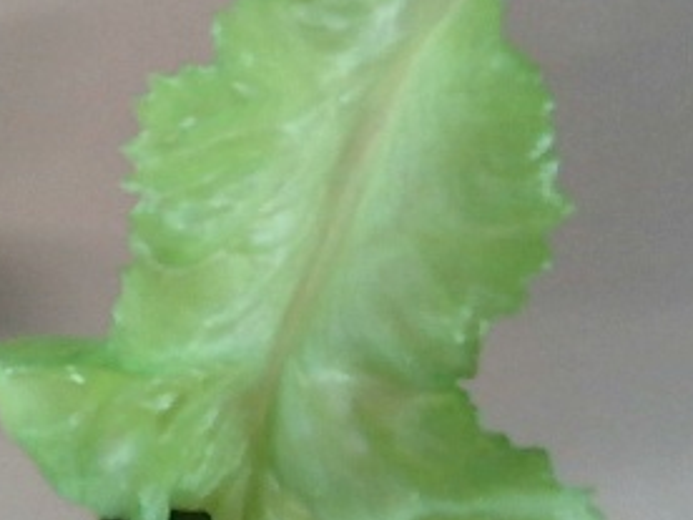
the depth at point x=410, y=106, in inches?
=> 6.5 inches or so.
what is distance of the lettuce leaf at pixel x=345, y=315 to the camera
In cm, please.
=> The depth is 17.1 centimeters.
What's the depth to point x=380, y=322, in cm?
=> The camera is 17.2 centimeters from point x=380, y=322.
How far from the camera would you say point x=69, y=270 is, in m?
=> The depth is 0.383 meters.
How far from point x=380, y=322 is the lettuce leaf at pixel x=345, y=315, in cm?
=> I get 0.6 centimeters.
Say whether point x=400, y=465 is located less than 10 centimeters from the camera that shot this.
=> No
